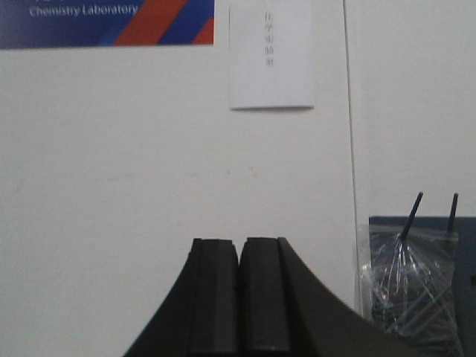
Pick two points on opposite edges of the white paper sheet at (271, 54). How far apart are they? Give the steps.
True size ≈ 20.0 cm
Endpoints: (230, 54), (312, 54)
Apparent size = 312 - 230 = 82 px
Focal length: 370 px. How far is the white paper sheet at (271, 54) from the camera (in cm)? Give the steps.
Depth = focal length · true size / apparent size = 370 · 20.0 / 82 = 90.2 cm
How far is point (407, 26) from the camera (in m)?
0.91
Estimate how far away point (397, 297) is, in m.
0.73
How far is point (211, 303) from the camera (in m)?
0.08
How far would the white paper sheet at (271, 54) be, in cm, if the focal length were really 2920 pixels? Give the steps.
Depth = focal length · true size / apparent size = 2920 · 20.0 / 82 = 712.2 cm
